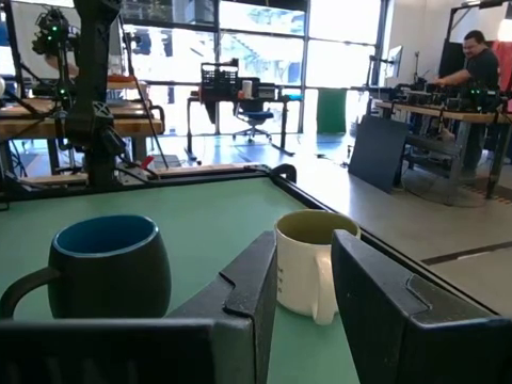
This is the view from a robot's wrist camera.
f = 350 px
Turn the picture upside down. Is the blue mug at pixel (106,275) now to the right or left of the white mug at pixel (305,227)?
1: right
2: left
1: right
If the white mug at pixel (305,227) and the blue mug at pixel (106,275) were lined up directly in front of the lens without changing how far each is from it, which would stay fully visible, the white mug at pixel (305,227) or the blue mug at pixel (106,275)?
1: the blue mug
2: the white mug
1: the blue mug
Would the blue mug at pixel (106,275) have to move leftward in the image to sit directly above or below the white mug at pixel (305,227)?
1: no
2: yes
1: no
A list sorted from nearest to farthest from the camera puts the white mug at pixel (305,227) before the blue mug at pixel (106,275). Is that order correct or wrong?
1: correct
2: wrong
2: wrong
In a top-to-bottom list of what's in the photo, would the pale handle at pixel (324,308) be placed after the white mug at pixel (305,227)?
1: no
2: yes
2: yes
